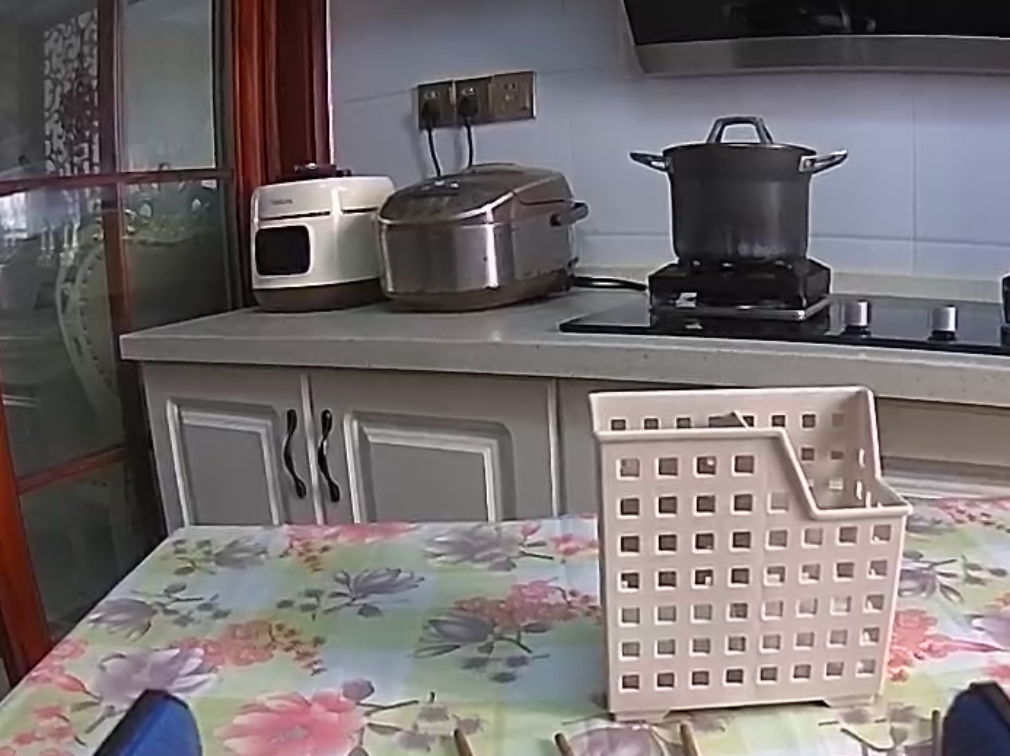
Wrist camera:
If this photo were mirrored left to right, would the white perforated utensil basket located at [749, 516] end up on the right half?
no
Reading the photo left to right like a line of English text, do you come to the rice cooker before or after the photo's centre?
before
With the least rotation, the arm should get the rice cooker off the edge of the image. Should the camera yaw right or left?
right
